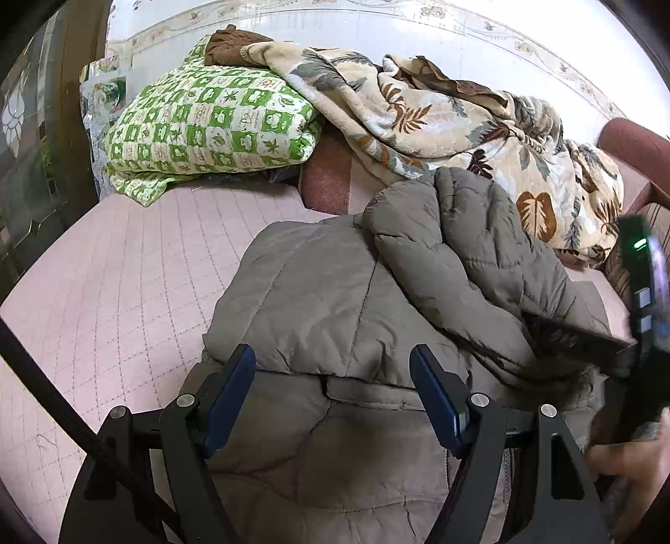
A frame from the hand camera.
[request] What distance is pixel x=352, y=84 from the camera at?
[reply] 14.7 inches from the camera.
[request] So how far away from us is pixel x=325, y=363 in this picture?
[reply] Approximately 5.9 inches.
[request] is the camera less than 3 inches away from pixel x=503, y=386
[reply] no
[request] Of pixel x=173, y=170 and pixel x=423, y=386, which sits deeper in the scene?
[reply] Pixel x=173, y=170 is deeper.
